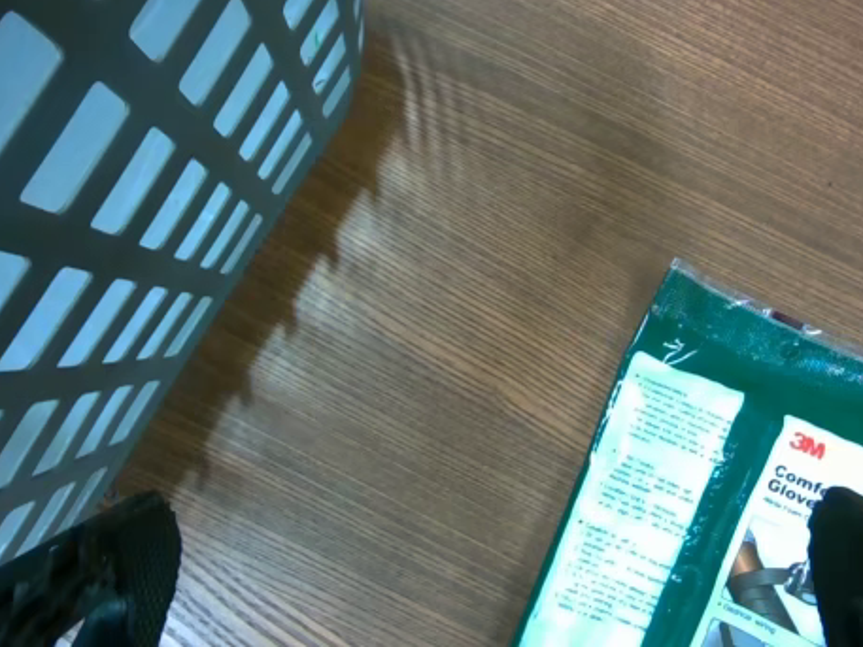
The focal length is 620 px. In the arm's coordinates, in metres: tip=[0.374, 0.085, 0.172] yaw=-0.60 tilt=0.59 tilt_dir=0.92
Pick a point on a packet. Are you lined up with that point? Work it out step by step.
Packet: pixel (758, 417)
Going straight down, the gripper lands at: (481, 438)
Error right in the picture ≈ 0.121 m
Error up in the picture ≈ 0.010 m
Picture right, in the arm's axes = (cos(yaw), sin(yaw)) = (cos(-0.60), sin(-0.60)) = (0.825, -0.565)
Picture up, in the arm's axes = (-sin(yaw), cos(yaw)) = (0.565, 0.825)
Move = error right · picture right + error up · picture up = 0.121 · (0.825, -0.565) + 0.010 · (0.565, 0.825) = (0.105, -0.060) m
New position = tip + move = (0.374, 0.085) + (0.105, -0.060) = (0.479, 0.025) m
Length of the move = √(0.105² + (-0.060)²) = 0.121 m
Lined up (within 0.02 m)? 0.121 ≥ 0.02, so no
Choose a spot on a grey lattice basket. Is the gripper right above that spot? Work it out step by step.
Grey lattice basket: pixel (121, 97)
Going straight down, the gripper lands at: (481, 438)
Error right in the picture ≈ -0.075 m
Error up in the picture ≈ 0.078 m
Picture right, in the arm's axes = (cos(yaw), sin(yaw)) = (cos(-0.60), sin(-0.60)) = (0.825, -0.565)
Picture up, in the arm's axes = (-sin(yaw), cos(yaw)) = (0.565, 0.825)
Move = error right · picture right + error up · picture up = -0.075 · (0.825, -0.565) + 0.078 · (0.565, 0.825) = (-0.018, 0.107) m
New position = tip + move = (0.374, 0.085) + (-0.018, 0.107) = (0.356, 0.192) m
Length of the move = √((-0.018)² + 0.107²) = 0.109 m
Lined up (within 0.02 m)? 0.109 ≥ 0.02, so no
